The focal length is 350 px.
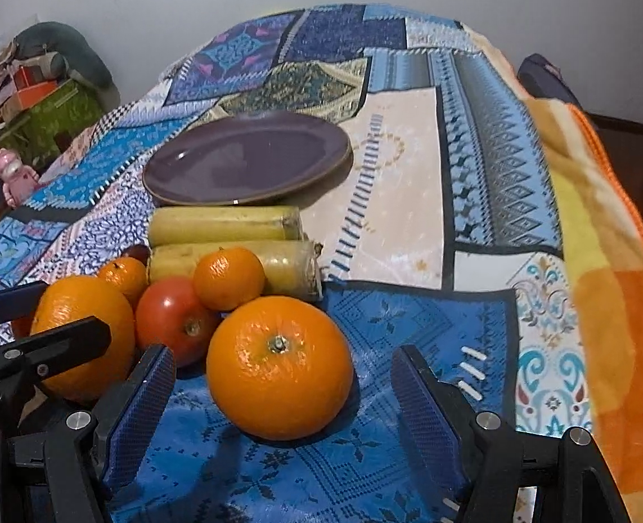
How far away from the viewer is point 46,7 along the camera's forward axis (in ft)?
3.125

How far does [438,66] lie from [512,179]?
0.281 meters

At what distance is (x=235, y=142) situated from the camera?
0.338 m

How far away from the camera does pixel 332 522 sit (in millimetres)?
100

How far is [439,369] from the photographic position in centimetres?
16.0

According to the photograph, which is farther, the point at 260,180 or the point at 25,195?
the point at 25,195

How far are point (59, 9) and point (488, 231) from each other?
196.3 centimetres

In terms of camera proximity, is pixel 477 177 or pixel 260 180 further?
pixel 260 180

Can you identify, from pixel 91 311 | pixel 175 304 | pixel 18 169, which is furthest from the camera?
pixel 18 169

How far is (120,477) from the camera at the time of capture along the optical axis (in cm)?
5.6

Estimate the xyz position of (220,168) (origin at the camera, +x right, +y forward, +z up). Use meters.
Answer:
(-0.094, 0.310, 0.088)

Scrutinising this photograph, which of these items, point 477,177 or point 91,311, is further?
point 477,177

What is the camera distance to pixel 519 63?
1.205m

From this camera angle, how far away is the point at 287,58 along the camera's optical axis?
0.494m

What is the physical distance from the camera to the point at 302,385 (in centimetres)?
12.6

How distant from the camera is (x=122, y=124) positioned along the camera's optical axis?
0.526 metres

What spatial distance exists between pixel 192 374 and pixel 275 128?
0.268 meters

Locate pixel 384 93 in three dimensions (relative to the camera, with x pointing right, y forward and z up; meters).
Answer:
(0.083, 0.395, 0.208)

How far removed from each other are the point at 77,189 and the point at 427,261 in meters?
0.392

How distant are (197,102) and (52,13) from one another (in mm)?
1533

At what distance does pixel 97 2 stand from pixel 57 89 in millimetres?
458

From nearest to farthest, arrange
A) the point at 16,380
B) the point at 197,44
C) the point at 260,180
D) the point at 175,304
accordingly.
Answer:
the point at 16,380 < the point at 175,304 < the point at 260,180 < the point at 197,44

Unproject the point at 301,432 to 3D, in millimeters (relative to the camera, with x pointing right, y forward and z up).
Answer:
(-7, 130, -69)
